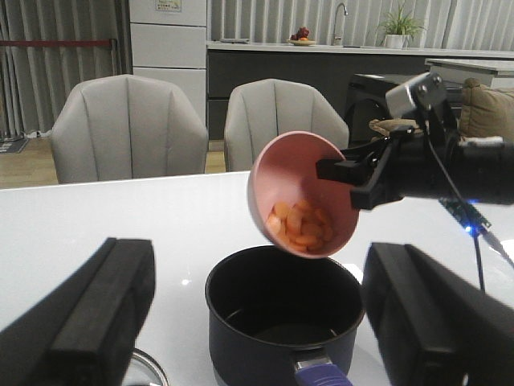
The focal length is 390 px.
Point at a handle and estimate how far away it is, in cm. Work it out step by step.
Pixel: (325, 374)
Edges: (295, 374), (345, 374)
Span in the image = 345 - 295 = 50 px
Physical span ≈ 4.2 cm
Distance = focal length * physical span / span in the image = 390 * 4.2 / 50 = 32.8 cm
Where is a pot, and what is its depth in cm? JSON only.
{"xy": [286, 313], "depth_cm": 50.1}
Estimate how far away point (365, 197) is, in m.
0.343
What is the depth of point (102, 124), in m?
1.253
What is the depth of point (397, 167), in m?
0.372
